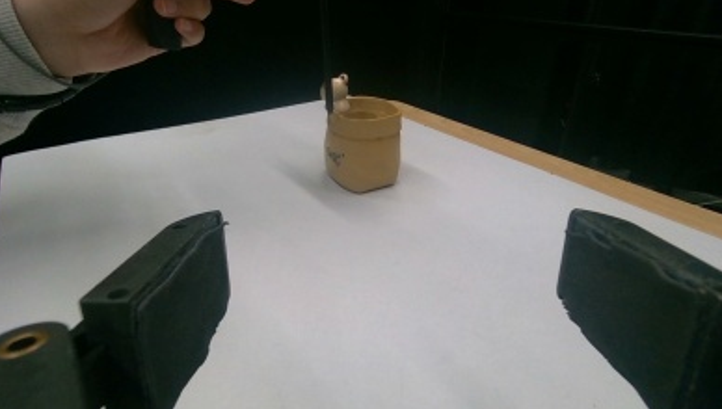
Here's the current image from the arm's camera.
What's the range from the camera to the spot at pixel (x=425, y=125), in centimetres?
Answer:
65.2
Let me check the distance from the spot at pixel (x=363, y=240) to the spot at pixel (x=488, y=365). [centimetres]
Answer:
14.1
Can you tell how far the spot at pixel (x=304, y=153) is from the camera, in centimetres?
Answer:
49.3
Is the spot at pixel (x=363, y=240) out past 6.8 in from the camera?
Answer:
Yep.
